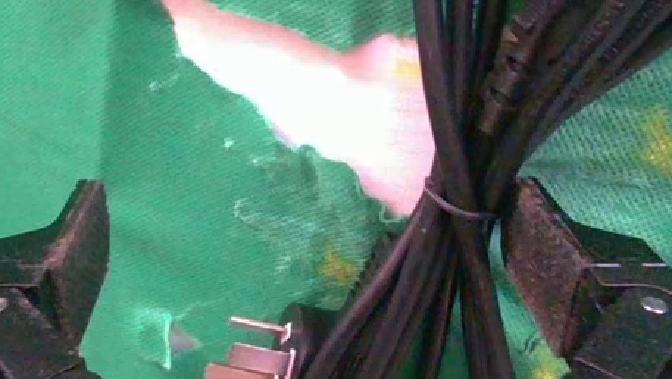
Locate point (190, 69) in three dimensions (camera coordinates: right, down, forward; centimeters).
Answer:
(-4.3, -3.5, 18.5)

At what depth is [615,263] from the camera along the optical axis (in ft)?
0.411

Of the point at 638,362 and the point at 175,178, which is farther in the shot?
the point at 175,178

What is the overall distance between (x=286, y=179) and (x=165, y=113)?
0.141 feet

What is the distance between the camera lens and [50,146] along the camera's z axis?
8.34 inches

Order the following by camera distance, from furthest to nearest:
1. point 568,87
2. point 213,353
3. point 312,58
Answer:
point 213,353
point 312,58
point 568,87

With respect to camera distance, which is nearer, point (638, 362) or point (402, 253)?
point (638, 362)

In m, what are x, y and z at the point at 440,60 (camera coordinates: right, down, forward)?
(0.023, -0.028, 0.143)

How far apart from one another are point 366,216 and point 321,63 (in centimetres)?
4.6

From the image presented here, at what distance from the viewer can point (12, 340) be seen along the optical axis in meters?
0.094

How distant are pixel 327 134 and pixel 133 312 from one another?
10.6 centimetres

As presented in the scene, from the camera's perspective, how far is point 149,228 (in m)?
0.213

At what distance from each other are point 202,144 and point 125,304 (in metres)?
0.075

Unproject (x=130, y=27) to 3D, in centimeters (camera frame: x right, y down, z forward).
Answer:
(-6.2, -4.9, 18.5)

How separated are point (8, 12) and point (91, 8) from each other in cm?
3.3

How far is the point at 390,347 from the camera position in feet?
0.557

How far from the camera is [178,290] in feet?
0.720

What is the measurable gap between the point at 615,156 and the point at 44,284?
131 millimetres

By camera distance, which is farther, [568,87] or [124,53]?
[124,53]

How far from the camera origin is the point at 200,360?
230mm

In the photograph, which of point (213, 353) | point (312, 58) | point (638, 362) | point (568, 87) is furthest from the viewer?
point (213, 353)

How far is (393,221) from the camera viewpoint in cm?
18.5

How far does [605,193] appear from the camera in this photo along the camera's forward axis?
0.163m
